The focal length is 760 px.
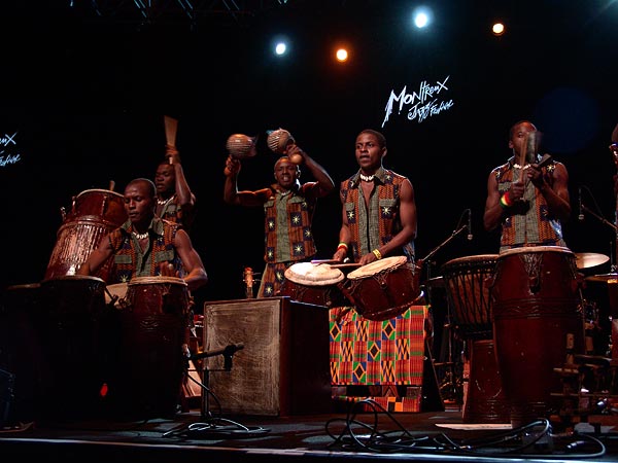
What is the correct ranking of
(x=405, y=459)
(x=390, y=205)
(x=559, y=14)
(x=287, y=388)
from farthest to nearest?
(x=559, y=14)
(x=390, y=205)
(x=287, y=388)
(x=405, y=459)

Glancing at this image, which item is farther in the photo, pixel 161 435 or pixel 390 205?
pixel 390 205

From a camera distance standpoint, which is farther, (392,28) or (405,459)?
(392,28)

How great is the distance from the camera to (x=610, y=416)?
189 inches

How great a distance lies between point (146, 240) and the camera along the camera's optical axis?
5777 mm

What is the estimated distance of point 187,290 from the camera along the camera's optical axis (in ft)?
16.8

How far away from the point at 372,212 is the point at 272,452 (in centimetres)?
324

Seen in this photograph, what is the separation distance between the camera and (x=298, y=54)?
10375 millimetres

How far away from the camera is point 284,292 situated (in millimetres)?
6027

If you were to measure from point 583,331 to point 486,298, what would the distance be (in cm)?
83

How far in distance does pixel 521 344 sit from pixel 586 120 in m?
5.53

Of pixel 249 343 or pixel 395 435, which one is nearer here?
pixel 395 435

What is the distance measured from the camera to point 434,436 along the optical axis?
3.24 meters

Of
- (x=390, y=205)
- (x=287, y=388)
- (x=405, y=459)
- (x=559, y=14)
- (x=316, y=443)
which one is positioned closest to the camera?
(x=405, y=459)

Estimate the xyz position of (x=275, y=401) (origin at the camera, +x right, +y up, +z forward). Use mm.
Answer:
(-213, -1085, 4824)

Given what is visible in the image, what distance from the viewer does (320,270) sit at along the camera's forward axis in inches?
218

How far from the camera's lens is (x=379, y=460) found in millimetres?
2660

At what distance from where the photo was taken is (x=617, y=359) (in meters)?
5.53

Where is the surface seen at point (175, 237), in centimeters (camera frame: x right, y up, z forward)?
(-101, -4, 574)

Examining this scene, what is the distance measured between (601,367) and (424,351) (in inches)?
93.0

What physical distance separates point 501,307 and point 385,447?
127cm

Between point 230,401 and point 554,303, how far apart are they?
232 cm

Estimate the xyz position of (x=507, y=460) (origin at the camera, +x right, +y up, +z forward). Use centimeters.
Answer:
(65, -76, 250)
